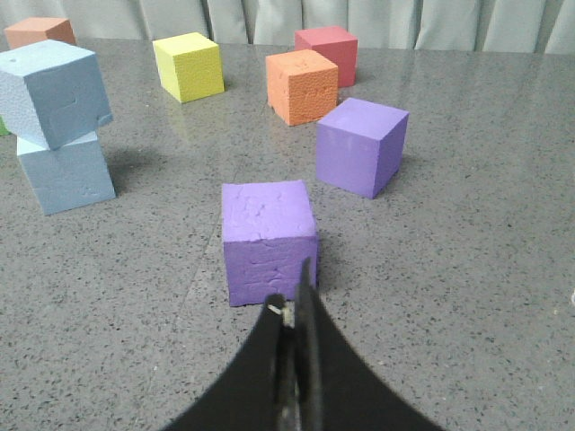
The range from the camera to point x=458, y=180 is 41.1 centimeters.
The range from the camera to point x=504, y=162 is 43.4 centimeters.
The range from the camera to point x=446, y=96 is 55.5 centimeters.
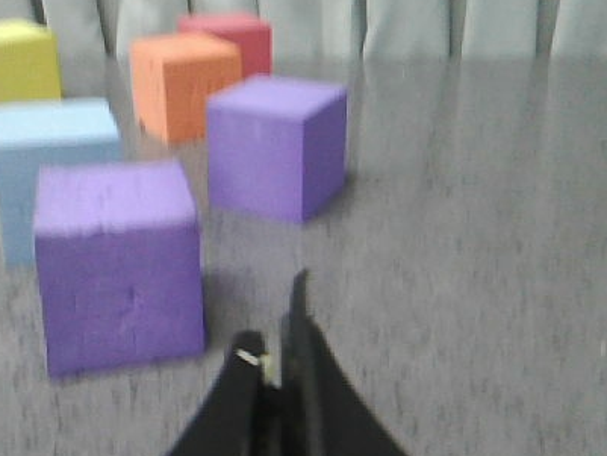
The range from the camera to point x=333, y=17 is 74.9 centimeters.
The range from the camera to point x=153, y=418 is 26.2 centimeters.
The range from the camera to point x=77, y=344 is 27.5 centimeters.
